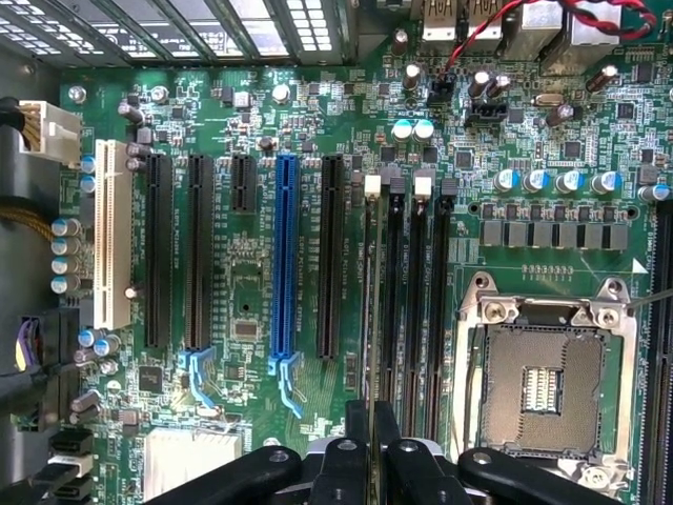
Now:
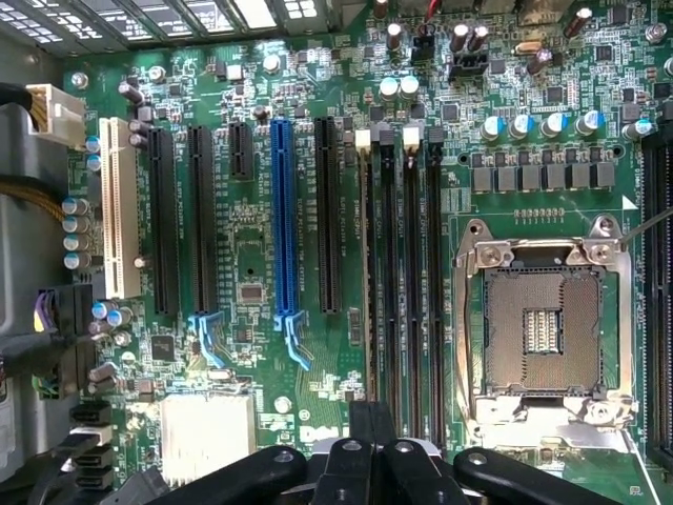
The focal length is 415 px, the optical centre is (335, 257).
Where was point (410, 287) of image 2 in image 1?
[410, 337]
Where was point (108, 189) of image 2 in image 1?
[102, 215]
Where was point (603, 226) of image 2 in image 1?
[611, 288]
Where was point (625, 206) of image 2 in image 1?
[635, 269]
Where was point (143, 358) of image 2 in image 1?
[129, 388]
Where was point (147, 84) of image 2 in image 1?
[149, 104]
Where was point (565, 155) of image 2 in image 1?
[578, 212]
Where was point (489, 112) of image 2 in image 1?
[504, 162]
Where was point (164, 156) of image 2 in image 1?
[163, 182]
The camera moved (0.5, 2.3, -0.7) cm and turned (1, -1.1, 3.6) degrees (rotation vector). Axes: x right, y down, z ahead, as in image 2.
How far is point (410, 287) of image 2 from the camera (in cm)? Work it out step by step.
In image 1: (410, 337)
Lens distortion: small
With the camera's turn undone = (410, 337) rotated by (-1, 1.1, -3.6) degrees = (424, 340)
Disparity in y = 340 - 287 = 53 px
Pixels from centre = 340 - 257 = 83 px
Depth = (focal length × move down - pixels from centre × move ahead) / disparity = (415 × 2.3 - 83 × (-0.7)) / 53 = (954.5 - (-58.1)) / 53 = 1012.6 / 53 = 19.1 cm
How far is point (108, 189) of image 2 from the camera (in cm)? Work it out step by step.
In image 1: (102, 215)
Lens distortion: small
With the camera's turn undone = (102, 215) rotated by (-1, 1.1, -3.6) degrees = (111, 237)
Disparity in y = 237 - 189 = 48 px
Pixels from centre = 237 - 257 = -20 px
Depth = (focal length × move down - pixels from centre × move ahead) / disparity = (415 × 2.3 - (-20) × (-0.7)) / 48 = (954.5 - 14) / 48 = 940.5 / 48 = 19.6 cm
